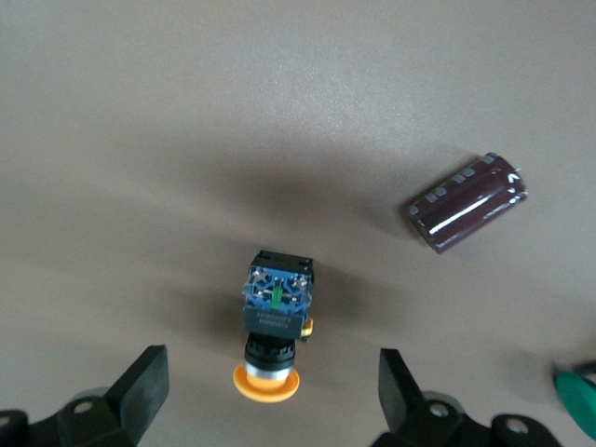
Operator: Sweeping your eyes across the image from left to right, which do you reach first, the yellow button at (x=273, y=337) or the green-capped button at (x=576, y=393)? Answer in JSON.
Robot: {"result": "the yellow button"}
Operator: Which side border of the image, left or right, has less space between it and the green-capped button at (x=576, y=393)? Answer in JSON.
Robot: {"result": "right"}
Operator: If the image were rotated 180 degrees, which side of the yellow button at (x=273, y=337) would the dark maroon cylinder at (x=467, y=203) be on, right or left? Answer in JSON.
Robot: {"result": "left"}
